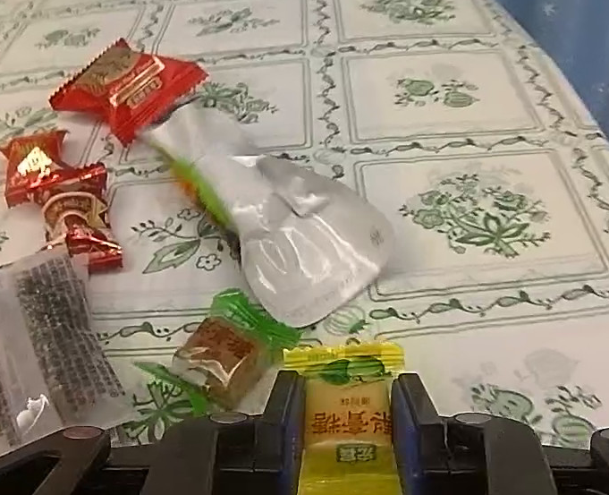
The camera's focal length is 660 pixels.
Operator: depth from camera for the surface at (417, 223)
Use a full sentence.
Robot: The range from the camera to the surface at (417, 223) is 241 millimetres.
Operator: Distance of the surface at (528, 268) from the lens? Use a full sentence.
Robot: The depth at the surface at (528, 268) is 219 millimetres.
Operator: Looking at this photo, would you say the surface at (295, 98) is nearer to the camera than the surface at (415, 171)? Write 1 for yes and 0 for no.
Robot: 0
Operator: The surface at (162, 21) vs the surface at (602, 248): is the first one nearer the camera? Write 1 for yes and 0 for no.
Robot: 0
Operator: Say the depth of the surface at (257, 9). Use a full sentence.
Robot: Measured from the camera, the surface at (257, 9) is 380 millimetres away.
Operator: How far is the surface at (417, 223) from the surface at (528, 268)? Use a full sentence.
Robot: The estimated distance from the surface at (528, 268) to the surface at (417, 223) is 44 millimetres.
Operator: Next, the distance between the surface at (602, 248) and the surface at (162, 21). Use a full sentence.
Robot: The real-world distance between the surface at (602, 248) and the surface at (162, 21) is approximately 283 millimetres.
